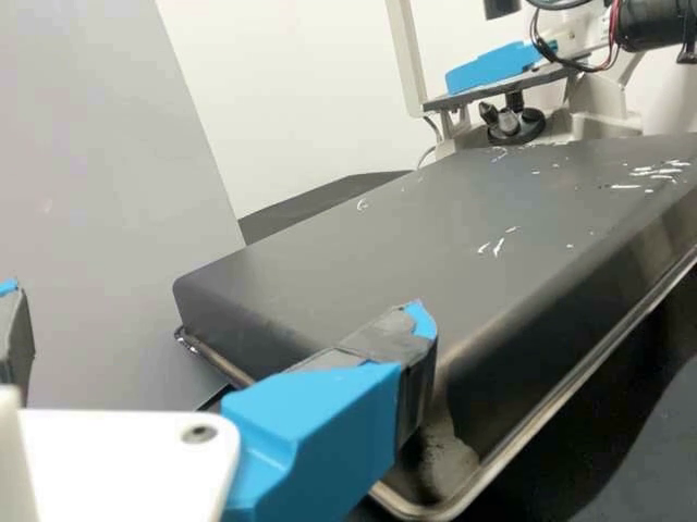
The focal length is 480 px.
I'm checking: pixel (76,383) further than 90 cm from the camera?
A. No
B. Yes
A.
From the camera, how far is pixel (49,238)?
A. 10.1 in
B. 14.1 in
B.
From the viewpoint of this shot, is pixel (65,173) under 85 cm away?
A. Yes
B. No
A.
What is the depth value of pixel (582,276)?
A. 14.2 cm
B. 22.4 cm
B.
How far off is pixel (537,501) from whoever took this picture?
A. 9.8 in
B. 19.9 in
A.
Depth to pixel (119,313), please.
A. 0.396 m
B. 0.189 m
A.
